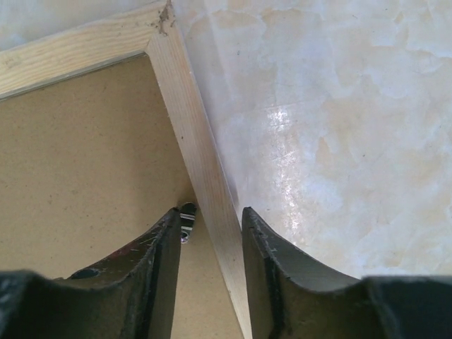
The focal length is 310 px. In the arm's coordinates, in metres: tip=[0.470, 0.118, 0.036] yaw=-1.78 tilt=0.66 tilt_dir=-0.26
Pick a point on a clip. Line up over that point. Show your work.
Clip: pixel (187, 215)
Spot straight below the gripper: (211, 213)
Gap right in the image ~ -0.012 m
Gap up in the image ~ -0.002 m
Image right, in the arm's axes = (cos(yaw), sin(yaw)) = (cos(-1.78), sin(-1.78)) = (-0.208, -0.978)
Image up, in the arm's axes = (-sin(yaw), cos(yaw)) = (0.978, -0.208)
Move = gap right * image right + gap up * image up = -0.012 * (-0.208, -0.978) + (-0.002) * (0.978, -0.208) = (0.001, 0.012) m
New position = tip + move = (0.470, 0.118) + (0.001, 0.012) = (0.471, 0.130) m
Length of the move = sqrt(0.001**2 + 0.012**2) = 0.012 m
Lined up before moving (within 0.02 m)? 0.012 < 0.02, so yes
